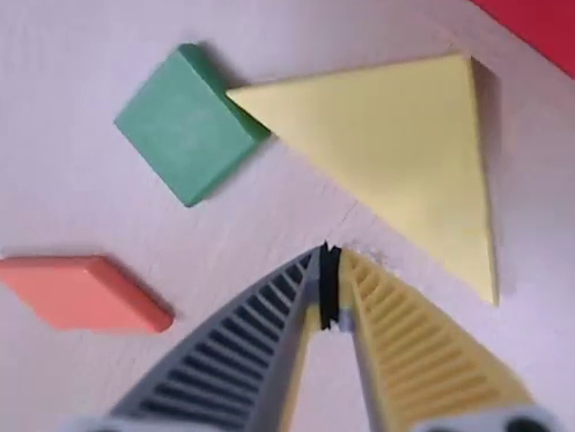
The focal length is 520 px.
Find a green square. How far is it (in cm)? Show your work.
Location: (184, 122)
Edges: (149, 76), (232, 173)
Span in the image = sqrt((232 - 149)**2 + (173 - 76)**2) = 128 px
Physical span ~ 3.7 cm
Distance = focal length * physical span / span in the image = 520 * 3.7 / 128 = 15.0 cm
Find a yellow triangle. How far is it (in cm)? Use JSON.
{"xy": [399, 152], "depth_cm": 14.8}
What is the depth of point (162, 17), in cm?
15.7
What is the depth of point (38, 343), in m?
0.222
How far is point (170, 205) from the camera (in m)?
0.178
